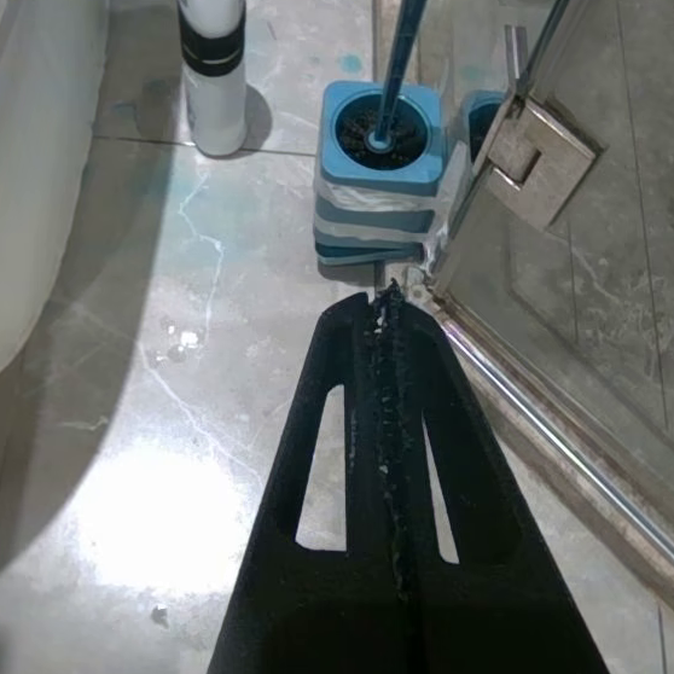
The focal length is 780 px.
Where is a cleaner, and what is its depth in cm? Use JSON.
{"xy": [213, 6], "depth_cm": 63.3}
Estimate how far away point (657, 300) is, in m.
0.510
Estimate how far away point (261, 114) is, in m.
0.837
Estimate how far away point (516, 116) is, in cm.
48.3
